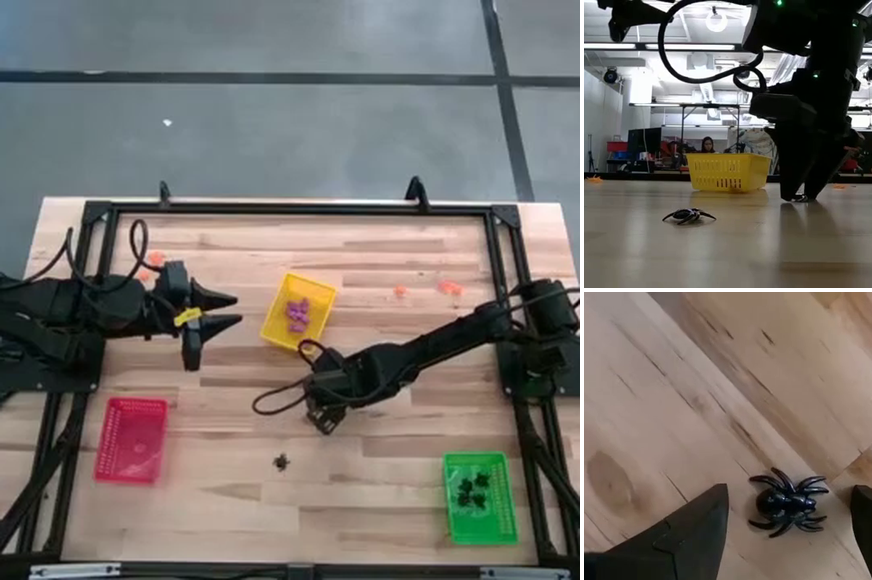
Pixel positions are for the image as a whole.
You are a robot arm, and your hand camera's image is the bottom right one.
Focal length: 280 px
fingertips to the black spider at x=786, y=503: 9 millimetres
